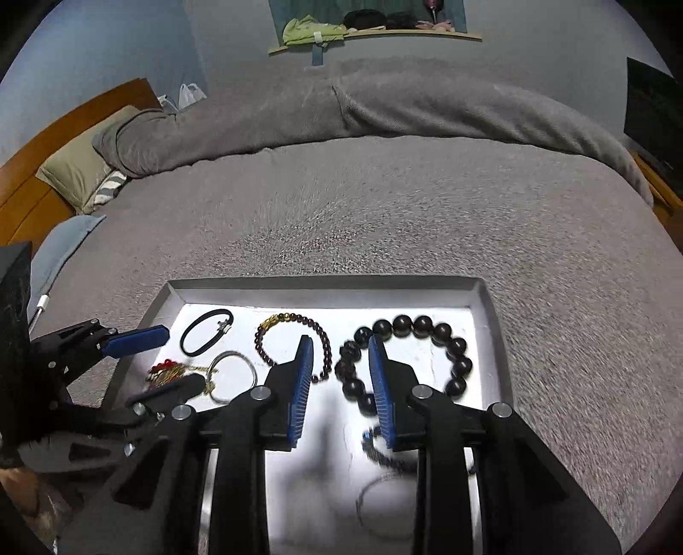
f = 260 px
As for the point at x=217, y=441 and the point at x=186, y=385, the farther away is the point at x=186, y=385.
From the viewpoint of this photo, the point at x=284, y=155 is 19.5 inches away.
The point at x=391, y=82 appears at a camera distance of 17.8 inches.
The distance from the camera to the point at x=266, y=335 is 8.2 inches.
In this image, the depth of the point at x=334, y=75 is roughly 29.5 inches.
